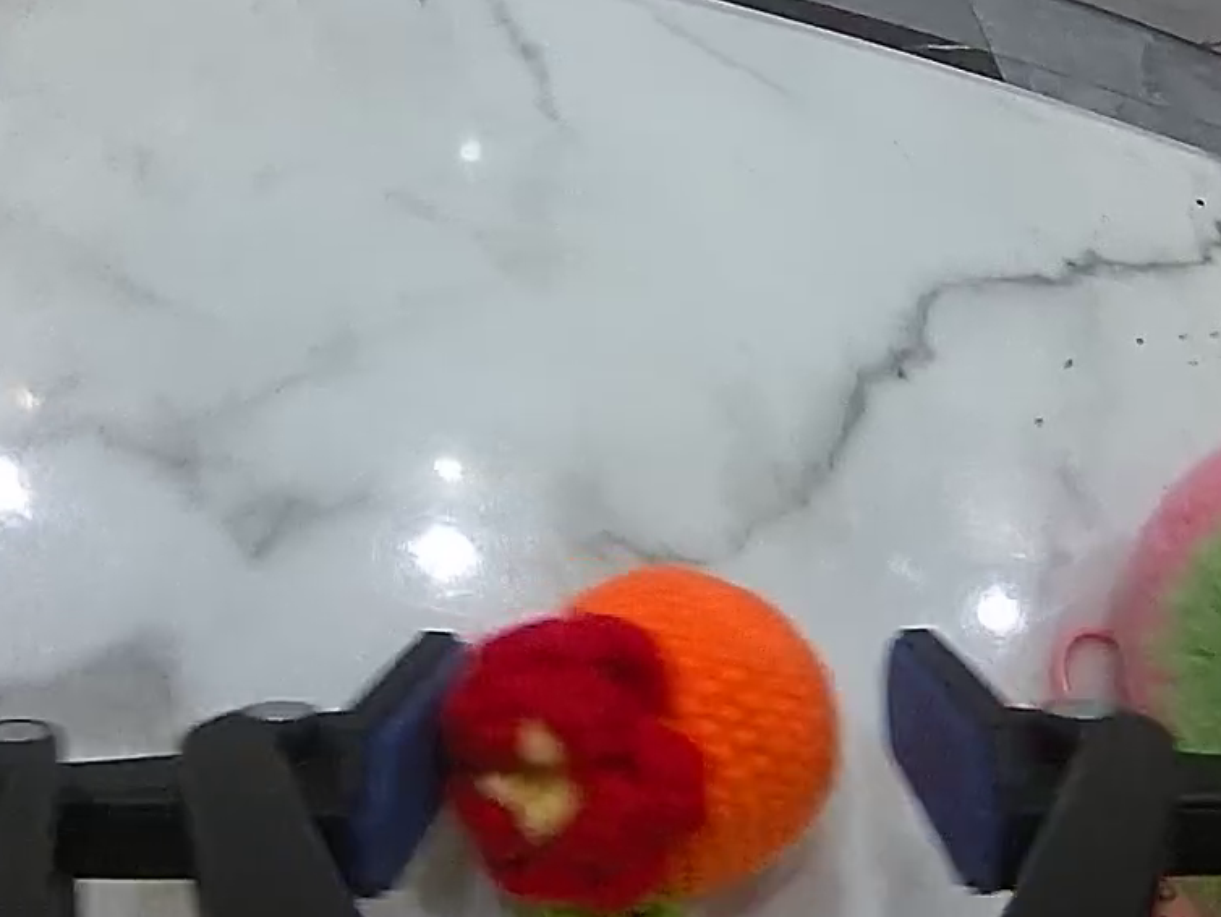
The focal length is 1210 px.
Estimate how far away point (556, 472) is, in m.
0.202
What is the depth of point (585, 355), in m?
0.221
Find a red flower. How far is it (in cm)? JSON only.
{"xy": [577, 786], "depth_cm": 11.8}
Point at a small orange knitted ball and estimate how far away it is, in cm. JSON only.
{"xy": [747, 682], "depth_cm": 13.5}
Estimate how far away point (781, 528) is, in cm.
20.9
